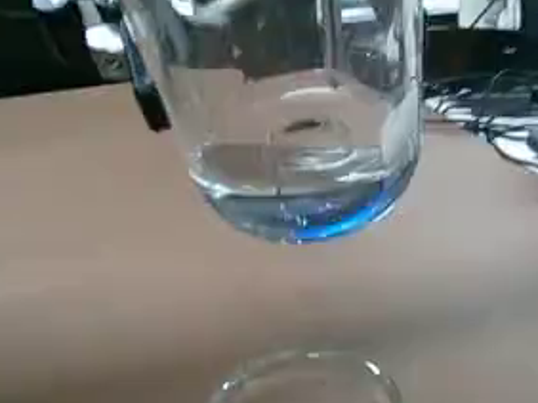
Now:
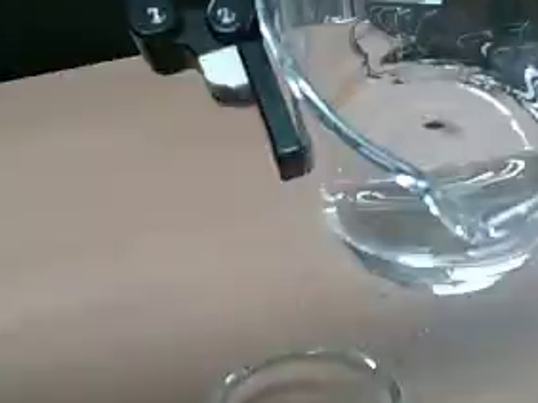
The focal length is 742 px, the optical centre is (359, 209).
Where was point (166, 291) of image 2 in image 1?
[131, 286]
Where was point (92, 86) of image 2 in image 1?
[101, 107]
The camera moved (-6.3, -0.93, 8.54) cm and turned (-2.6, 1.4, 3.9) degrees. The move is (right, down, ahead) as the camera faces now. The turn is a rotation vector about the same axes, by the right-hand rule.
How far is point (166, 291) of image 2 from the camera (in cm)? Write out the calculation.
Match in image 1: (131, 286)
Lens distortion: small
With the camera's turn undone = (131, 286) rotated by (2.6, -1.4, -3.9) degrees = (117, 269)
Shift in x = 117 - 166 = -49 px
Pixels from centre = 117 - 359 = -242 px
Depth = (focal length × move right - pixels from centre × move ahead) / shift = (742 × (-6.3) - (-242) × 8.54) / (-49) = (-4674.6 - (-2066.68)) / (-49) = -2607.92 / (-49) = 53.2 cm
